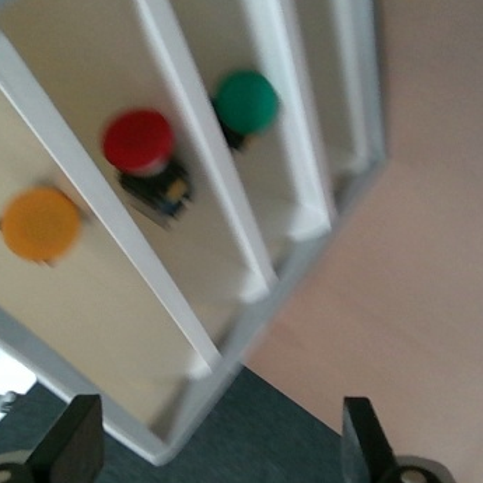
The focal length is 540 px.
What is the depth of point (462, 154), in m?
0.394
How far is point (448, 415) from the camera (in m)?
0.808
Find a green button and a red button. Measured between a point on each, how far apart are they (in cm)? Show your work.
Green button: pixel (245, 101), depth ≈ 32.4 cm
Red button: pixel (136, 139), depth ≈ 29.2 cm
Gap in the image plane ≈ 6.5 cm
Depth gap = 32.4 − 29.2 = 3.2 cm
Distance = √(gap in the image plane² + depth gap²) = √(6.5² + 3.2²) = 7.2 cm
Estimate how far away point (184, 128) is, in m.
0.283
